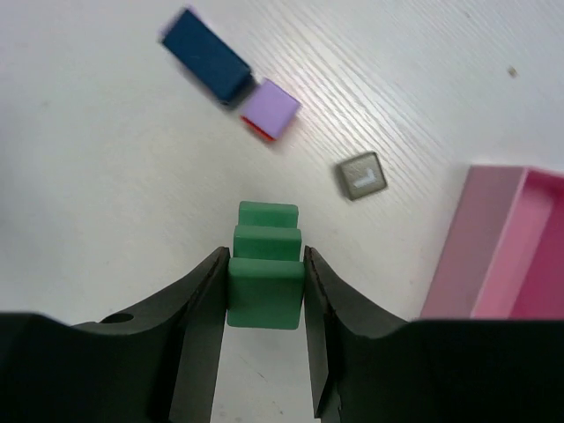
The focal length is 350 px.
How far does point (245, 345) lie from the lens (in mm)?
313

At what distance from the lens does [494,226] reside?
0.22 meters

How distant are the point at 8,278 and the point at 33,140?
0.13m

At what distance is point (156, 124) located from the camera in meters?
0.28

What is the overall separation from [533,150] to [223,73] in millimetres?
243

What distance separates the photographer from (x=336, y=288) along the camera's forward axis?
9.8cm

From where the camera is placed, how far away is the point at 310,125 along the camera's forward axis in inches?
10.89

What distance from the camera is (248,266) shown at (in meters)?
0.13

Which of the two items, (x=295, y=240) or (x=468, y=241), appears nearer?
(x=295, y=240)

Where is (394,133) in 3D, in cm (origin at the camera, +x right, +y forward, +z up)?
(8.9, 27.3, 6.6)

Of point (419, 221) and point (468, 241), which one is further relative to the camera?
point (419, 221)

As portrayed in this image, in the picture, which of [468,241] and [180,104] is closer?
[468,241]

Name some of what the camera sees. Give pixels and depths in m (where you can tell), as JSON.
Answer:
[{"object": "green stepped block", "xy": [264, 278], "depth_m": 0.131}, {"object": "pink tray", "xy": [503, 246]}]

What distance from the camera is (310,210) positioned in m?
0.29

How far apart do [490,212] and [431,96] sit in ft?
0.33

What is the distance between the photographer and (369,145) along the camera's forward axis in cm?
27.6

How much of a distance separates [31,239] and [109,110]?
140mm

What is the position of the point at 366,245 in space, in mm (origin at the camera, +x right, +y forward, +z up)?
(70, 290, -24)
